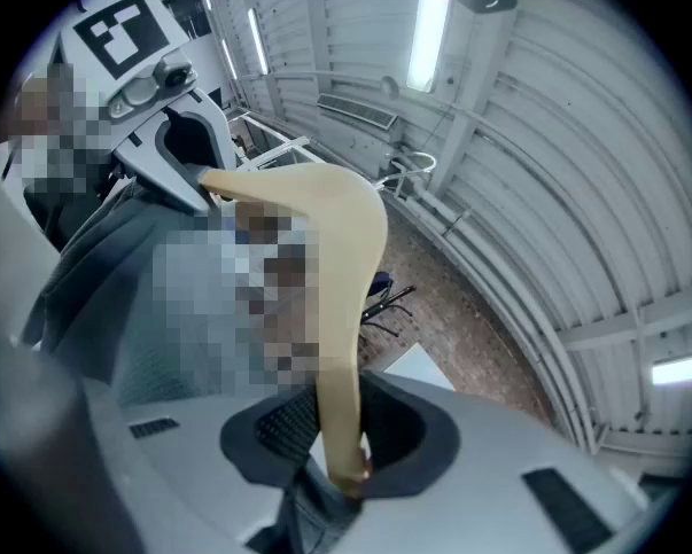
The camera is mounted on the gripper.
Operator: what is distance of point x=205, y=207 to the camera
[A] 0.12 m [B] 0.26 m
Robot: A
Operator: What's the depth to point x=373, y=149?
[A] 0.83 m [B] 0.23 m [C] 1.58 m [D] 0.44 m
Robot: C
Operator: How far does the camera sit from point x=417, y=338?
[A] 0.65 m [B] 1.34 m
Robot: B
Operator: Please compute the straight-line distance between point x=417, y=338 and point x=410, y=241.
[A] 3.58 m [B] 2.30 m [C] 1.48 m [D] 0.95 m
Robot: D
